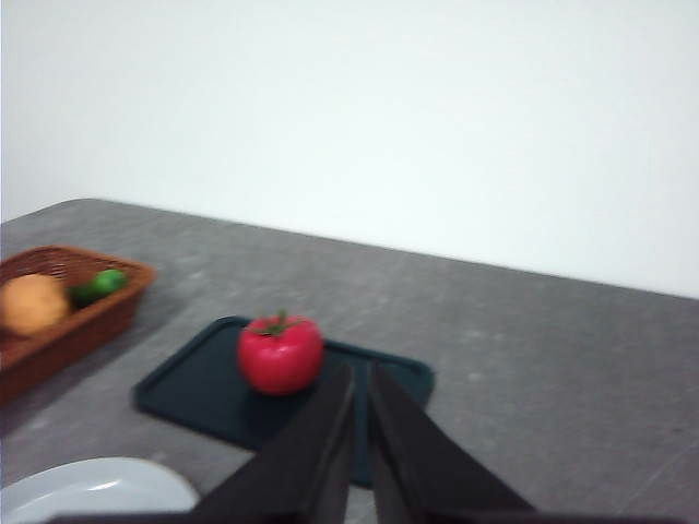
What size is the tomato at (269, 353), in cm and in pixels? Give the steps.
Real size ≈ 8.0 cm
Edge pixels: (237, 353), (322, 353)
Apparent size = 322 − 237 = 85 px
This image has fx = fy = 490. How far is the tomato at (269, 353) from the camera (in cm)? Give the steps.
Depth = focal length × real size / apparent size = 490 × 8.0 / 85 = 46.1 cm
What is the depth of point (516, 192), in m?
0.693
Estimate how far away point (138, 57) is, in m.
0.814
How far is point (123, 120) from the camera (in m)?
0.878
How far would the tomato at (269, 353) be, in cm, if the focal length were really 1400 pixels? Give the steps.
Depth = focal length × real size / apparent size = 1400 × 8.0 / 85 = 131.8 cm
